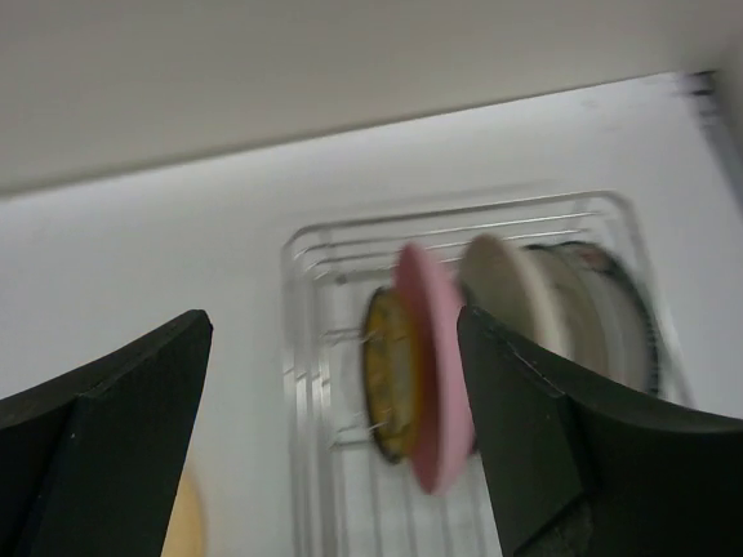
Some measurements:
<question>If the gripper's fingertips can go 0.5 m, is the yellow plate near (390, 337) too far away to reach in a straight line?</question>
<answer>no</answer>
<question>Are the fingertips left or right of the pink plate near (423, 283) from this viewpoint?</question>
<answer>left</answer>
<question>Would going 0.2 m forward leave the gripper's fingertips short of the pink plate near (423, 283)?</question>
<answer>no</answer>
